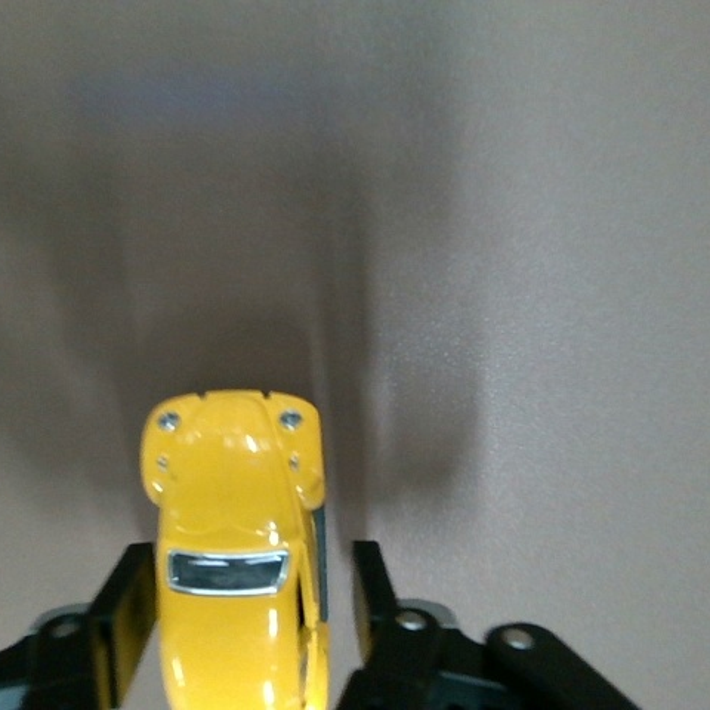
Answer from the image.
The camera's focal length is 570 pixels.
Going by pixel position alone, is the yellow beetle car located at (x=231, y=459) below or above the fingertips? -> above
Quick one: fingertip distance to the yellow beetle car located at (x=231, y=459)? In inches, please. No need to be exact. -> 2 inches
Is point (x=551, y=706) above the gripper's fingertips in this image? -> no
